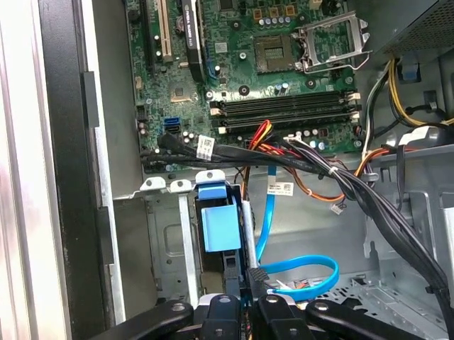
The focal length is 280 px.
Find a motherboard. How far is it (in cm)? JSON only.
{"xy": [216, 71], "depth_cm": 30.3}
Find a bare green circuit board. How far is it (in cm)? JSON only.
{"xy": [237, 32], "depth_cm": 31.3}
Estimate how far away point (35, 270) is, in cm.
31.8
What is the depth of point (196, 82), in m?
0.309
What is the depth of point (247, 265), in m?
0.177
